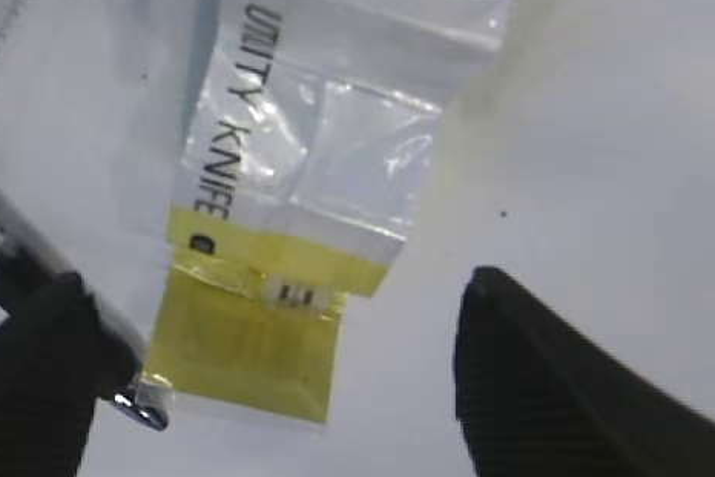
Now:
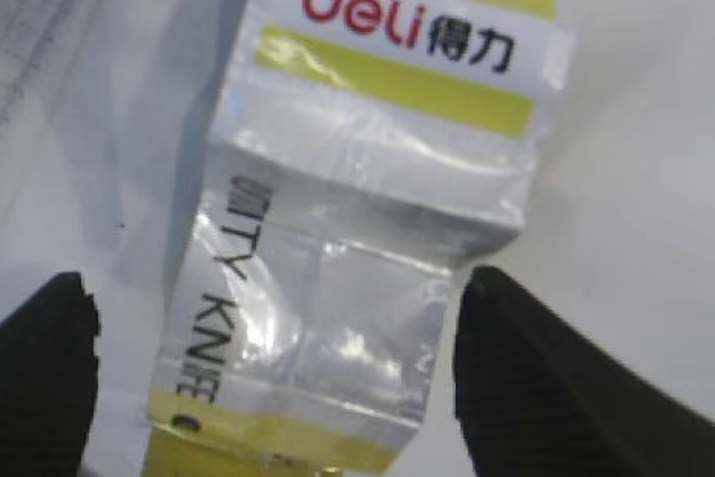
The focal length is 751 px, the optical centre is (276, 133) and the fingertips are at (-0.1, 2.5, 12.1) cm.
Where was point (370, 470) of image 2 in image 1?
[363, 290]
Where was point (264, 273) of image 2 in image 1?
[273, 105]
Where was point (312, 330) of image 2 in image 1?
[315, 153]
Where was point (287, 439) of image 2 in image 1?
[292, 261]
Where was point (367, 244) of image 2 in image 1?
[366, 82]
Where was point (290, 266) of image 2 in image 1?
[296, 100]
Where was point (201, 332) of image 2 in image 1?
[217, 152]
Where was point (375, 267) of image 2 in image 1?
[372, 101]
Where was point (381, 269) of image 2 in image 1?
[378, 102]
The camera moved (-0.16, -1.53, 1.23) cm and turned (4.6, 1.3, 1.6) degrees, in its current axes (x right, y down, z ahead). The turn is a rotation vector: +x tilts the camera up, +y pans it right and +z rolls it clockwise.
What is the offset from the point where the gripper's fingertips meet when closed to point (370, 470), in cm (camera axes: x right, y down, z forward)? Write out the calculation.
Match in image 1: (363, 290)
Lens distortion: small
With the camera's turn undone = (363, 290) rotated by (-4.6, -1.3, -1.6) degrees = (353, 351)
Shift in y = 351 - 470 = -119 px
Pixels from centre = 351 - 133 = 218 px
Depth = (focal length × move down - pixels from centre × move ahead) / shift = (751 × (-1.53) - 218 × 1.23) / (-119) = (-1149.03 - 268.14) / (-119) = -1417.17 / (-119) = 11.9 cm
Right of the camera = (x - centre x) × depth / focal length = (370 - 276) × 11.9 / 751 = 1.5 cm
Down from the camera = (y - centre y) × depth / focal length = (470 - 133) × 11.9 / 751 = 5.3 cm
Offset = (right, down, depth) - fingertips = (1.5, 5.3, 11.9) - (-0.1, 2.5, 12.1) = (1.6, 2.8, -0.2) cm
Between the fingers? no
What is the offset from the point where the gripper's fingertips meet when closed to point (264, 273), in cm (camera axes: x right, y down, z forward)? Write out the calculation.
Match in image 1: (273, 105)
Lens distortion: small
With the camera's turn undone = (273, 105) rotated by (-4.6, -1.3, -1.6) degrees = (256, 166)
Shift in y = 166 - 273 = -107 px
Pixels from centre = 166 - 133 = 33 px
Depth = (focal length × move down - pixels from centre × move ahead) / shift = (751 × (-1.53) - 33 × 1.23) / (-107) = (-1149.03 - 40.59) / (-107) = -1189.62 / (-107) = 11.1 cm
Right of the camera = (x - centre x) × depth / focal length = (264 - 276) × 11.1 / 751 = -0.2 cm
Down from the camera = (y - centre y) × depth / focal length = (273 - 133) × 11.1 / 751 = 2.1 cm
Offset = (right, down, depth) - fingertips = (-0.2, 2.1, 11.1) - (-0.1, 2.5, 12.1) = (-0.1, -0.4, -1.0) cm
Between the fingers? yes
